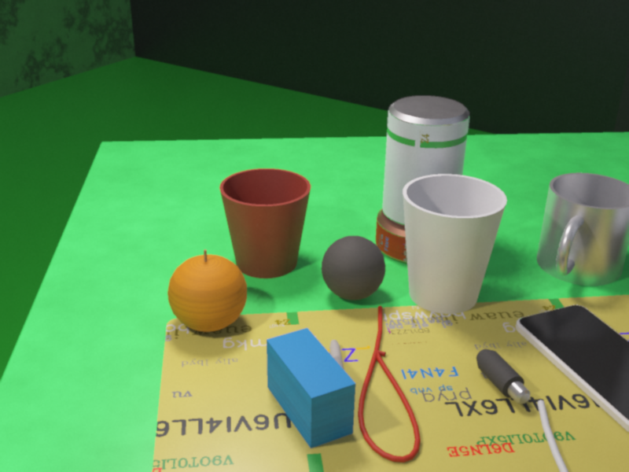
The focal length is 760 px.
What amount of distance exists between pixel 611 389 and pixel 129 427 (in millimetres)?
350

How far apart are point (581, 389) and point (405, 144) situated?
25.8cm

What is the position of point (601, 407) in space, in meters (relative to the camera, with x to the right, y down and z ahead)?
(0.209, 0.125, 0.554)

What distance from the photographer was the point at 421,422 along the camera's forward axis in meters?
0.539

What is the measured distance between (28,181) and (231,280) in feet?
7.101

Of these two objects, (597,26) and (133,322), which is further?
(597,26)

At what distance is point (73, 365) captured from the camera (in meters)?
0.591

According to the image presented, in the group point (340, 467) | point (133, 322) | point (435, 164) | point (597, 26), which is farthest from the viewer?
point (597, 26)

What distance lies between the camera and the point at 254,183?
732 mm

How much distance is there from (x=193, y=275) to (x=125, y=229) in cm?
21.6

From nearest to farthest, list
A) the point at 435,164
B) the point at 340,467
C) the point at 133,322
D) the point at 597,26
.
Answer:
the point at 340,467
the point at 133,322
the point at 435,164
the point at 597,26

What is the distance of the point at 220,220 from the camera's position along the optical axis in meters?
0.811

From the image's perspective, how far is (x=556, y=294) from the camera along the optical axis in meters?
0.692

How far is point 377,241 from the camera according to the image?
75.4cm

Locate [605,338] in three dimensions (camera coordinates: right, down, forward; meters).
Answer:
(0.236, 0.083, 0.618)

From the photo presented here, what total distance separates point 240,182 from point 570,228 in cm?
30.2

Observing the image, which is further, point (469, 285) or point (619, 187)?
point (619, 187)

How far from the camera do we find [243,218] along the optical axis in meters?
0.672

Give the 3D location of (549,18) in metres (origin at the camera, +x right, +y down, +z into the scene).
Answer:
(0.844, -0.782, 2.741)

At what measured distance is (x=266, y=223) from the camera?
67.0cm

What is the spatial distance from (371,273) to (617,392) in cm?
21.2

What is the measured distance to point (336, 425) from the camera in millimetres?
518

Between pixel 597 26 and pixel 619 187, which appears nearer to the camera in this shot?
pixel 619 187
